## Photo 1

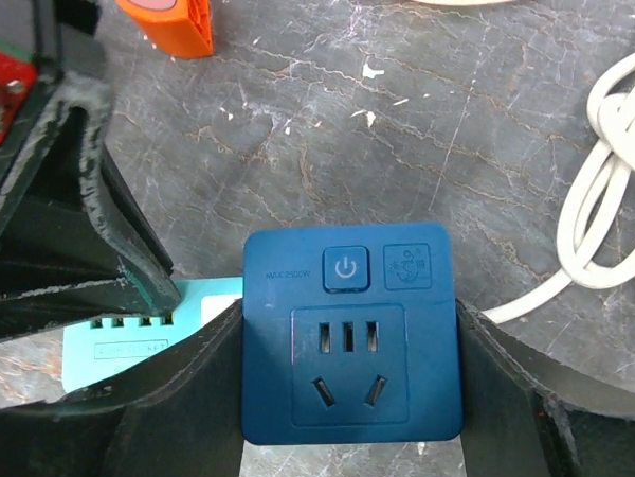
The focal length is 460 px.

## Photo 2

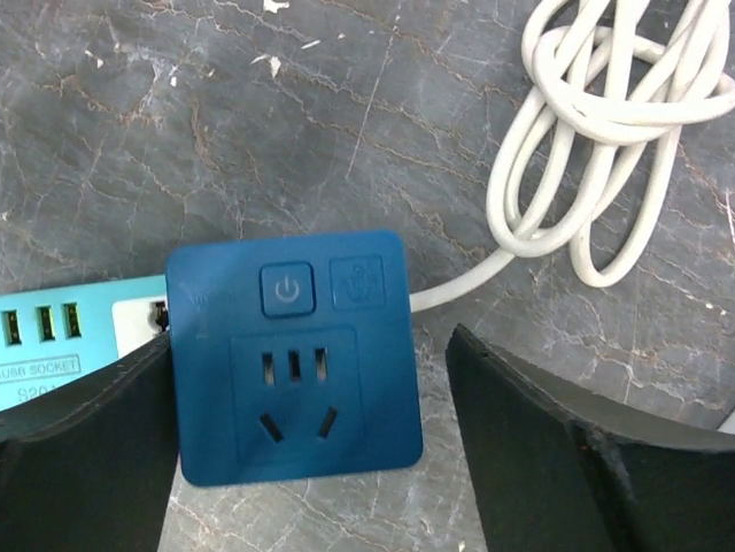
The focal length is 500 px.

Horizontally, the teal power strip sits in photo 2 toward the left.
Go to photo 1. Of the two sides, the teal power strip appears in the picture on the left.
